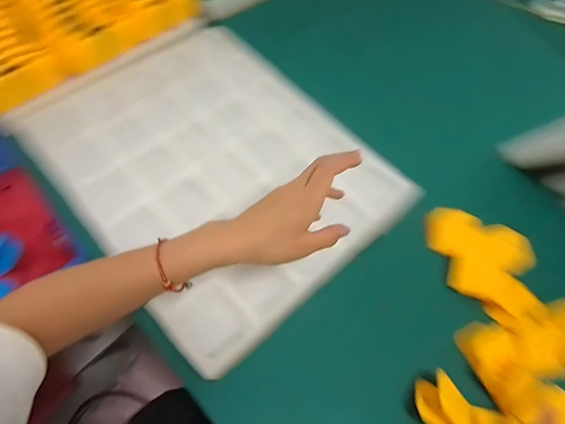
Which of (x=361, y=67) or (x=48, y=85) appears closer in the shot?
(x=48, y=85)

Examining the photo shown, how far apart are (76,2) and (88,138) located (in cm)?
23.5

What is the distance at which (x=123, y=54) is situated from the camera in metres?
0.547

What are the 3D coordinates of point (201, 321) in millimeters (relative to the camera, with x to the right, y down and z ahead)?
(-87, 117, 388)

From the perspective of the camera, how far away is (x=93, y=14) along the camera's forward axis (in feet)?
1.717

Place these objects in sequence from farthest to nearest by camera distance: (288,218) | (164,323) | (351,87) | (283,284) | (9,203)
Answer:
(351,87), (9,203), (283,284), (164,323), (288,218)

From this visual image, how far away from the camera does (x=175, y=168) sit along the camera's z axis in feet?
1.581

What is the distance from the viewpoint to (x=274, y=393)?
444 mm

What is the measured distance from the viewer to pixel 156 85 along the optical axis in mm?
539

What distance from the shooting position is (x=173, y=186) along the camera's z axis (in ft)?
1.539

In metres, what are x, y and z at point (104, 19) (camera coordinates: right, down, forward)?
(-0.268, -0.290, 0.524)

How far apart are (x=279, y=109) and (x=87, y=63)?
0.295 metres

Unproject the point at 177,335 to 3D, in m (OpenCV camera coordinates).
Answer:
(-0.109, 0.127, 0.375)

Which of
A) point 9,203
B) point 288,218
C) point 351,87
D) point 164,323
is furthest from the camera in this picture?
point 351,87

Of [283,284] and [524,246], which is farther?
[524,246]

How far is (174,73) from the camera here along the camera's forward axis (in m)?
0.553

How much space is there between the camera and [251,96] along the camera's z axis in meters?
0.564

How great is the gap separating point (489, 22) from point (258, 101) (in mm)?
553

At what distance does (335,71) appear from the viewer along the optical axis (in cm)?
64.3

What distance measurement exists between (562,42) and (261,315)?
798 mm

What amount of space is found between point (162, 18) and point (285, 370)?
0.553 m

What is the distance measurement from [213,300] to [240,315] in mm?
34

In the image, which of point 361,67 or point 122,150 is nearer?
point 122,150
